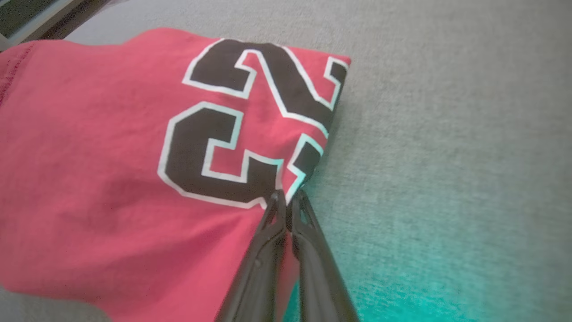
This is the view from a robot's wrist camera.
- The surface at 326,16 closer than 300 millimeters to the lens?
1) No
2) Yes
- 2) Yes
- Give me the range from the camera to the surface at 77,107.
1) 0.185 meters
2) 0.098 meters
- 2) 0.098 meters
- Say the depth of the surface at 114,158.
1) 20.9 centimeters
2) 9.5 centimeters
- 2) 9.5 centimeters
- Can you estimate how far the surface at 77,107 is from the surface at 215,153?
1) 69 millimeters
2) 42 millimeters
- 1) 69 millimeters
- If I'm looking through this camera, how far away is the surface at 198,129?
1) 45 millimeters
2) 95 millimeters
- 2) 95 millimeters
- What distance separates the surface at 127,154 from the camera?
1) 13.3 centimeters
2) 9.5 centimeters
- 2) 9.5 centimeters
